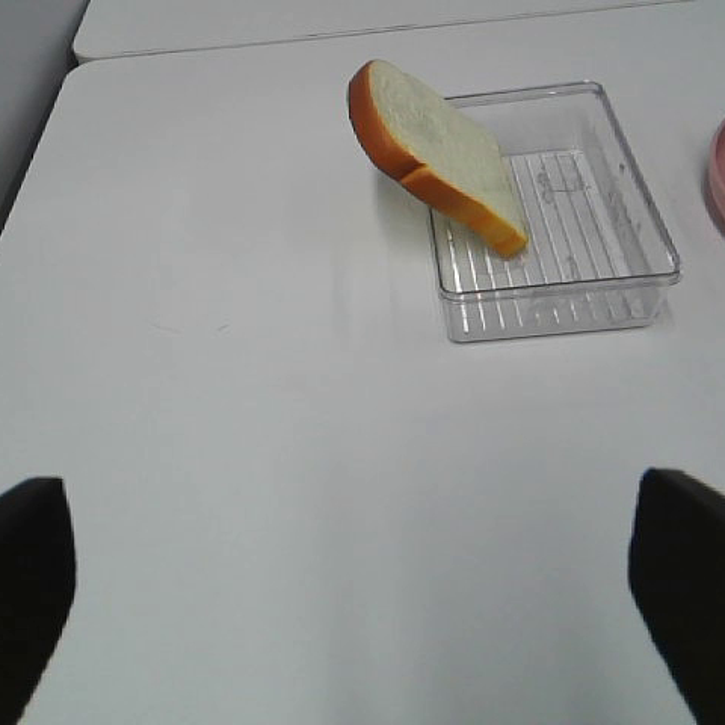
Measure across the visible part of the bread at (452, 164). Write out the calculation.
Physical size: about 14.1 cm
Edge pixels: (349, 87), (525, 218)
Apparent size = sqrt((525 - 349)^2 + (218 - 87)^2) = 219 px
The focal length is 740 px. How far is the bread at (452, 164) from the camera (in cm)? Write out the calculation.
Depth = focal length * physical size / apparent size = 740 * 14.1 / 219 = 47.6 cm
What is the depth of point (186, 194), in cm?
56.0
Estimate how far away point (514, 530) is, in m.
0.37
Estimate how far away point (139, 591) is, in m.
0.36
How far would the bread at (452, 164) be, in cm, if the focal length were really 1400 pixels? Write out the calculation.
Depth = focal length * physical size / apparent size = 1400 * 14.1 / 219 = 90.1 cm
